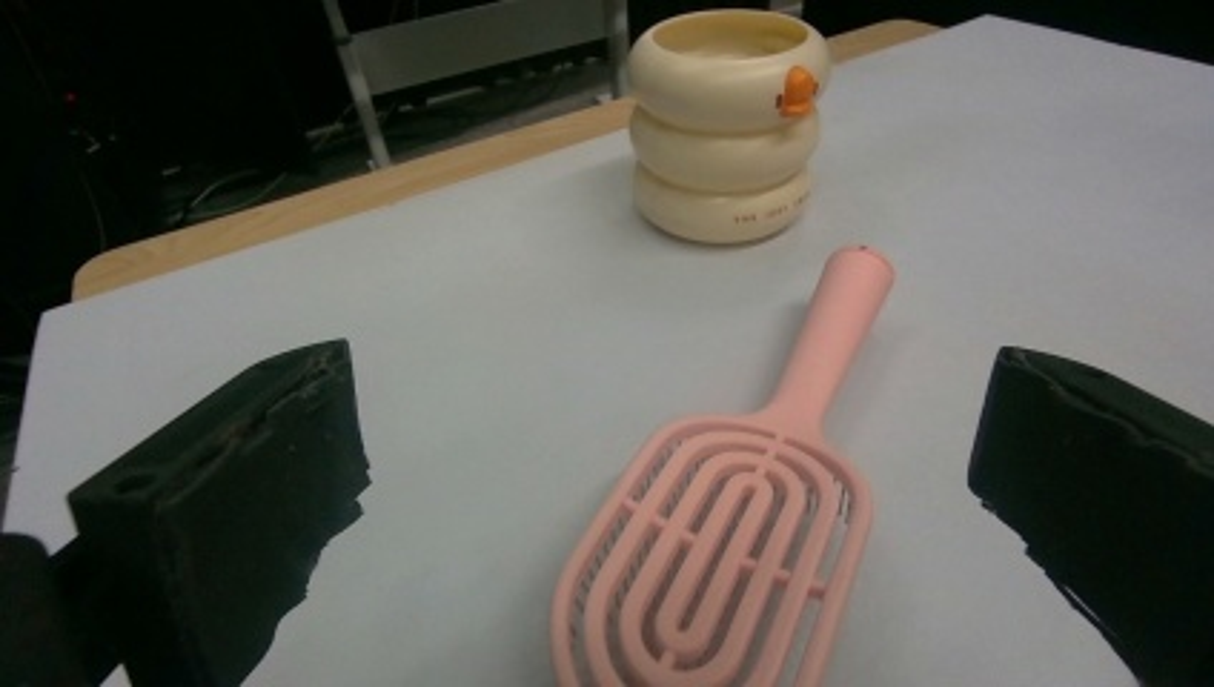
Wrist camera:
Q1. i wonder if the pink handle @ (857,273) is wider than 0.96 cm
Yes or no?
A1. Yes

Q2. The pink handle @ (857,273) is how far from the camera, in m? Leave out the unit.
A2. 0.27

